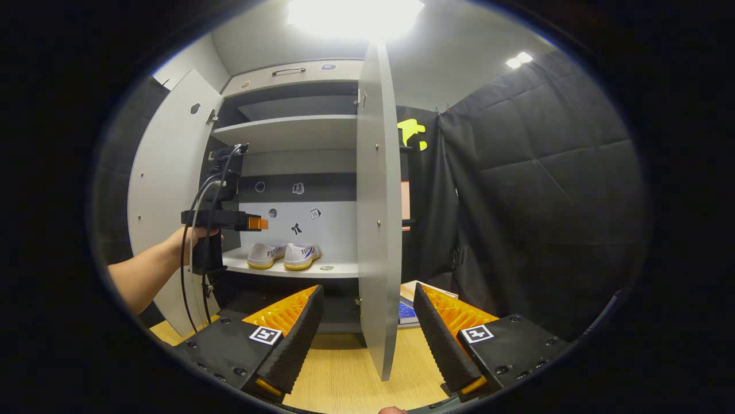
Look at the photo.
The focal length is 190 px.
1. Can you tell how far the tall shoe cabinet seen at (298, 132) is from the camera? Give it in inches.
approximately 19.4in
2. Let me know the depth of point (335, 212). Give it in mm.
approximately 675mm
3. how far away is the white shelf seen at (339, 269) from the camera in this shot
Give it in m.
approximately 0.439m
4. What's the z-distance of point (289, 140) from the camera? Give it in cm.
approximately 54.6cm
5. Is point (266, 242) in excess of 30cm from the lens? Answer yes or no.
yes
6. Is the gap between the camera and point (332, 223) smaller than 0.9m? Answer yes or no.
yes
